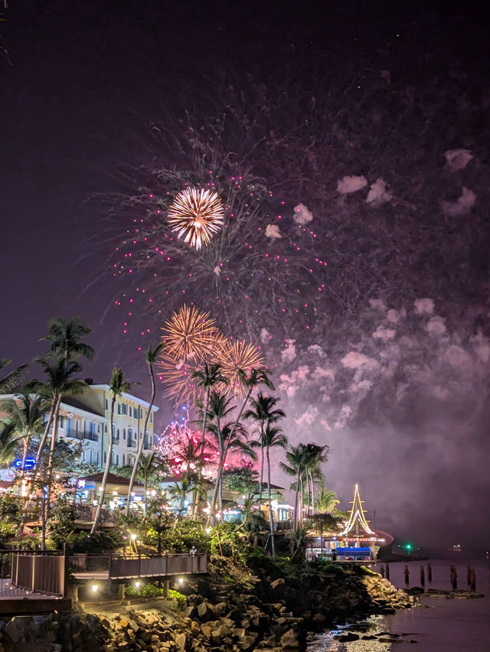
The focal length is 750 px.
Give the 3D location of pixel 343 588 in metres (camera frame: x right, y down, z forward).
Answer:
(8.12, 21.69, 62.00)

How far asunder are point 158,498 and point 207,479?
19.2 meters

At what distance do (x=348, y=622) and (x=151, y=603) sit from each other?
77.8 ft

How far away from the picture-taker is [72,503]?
46.6m

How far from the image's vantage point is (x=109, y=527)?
4631 cm

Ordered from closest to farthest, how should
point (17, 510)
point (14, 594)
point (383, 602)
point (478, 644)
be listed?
1. point (14, 594)
2. point (17, 510)
3. point (478, 644)
4. point (383, 602)

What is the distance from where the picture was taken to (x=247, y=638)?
3612 cm

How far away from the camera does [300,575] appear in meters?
59.7

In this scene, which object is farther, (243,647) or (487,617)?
(487,617)

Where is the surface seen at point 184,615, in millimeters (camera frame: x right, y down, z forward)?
(-2941, 14000, 36312)

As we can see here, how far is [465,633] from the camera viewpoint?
5506 cm

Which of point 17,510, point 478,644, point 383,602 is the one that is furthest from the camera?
point 383,602

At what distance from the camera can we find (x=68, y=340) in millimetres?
55188

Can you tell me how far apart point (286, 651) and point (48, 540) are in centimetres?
1369

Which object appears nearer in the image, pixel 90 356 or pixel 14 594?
pixel 14 594

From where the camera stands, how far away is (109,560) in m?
33.8

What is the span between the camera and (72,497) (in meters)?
53.4

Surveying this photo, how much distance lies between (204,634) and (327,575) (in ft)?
99.0

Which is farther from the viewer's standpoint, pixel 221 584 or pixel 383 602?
pixel 383 602

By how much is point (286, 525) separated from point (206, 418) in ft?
63.8

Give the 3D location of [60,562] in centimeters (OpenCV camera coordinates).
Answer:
(-688, 886, 2809)

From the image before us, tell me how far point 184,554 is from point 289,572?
65.9 ft

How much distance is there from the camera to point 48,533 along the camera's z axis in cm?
4066
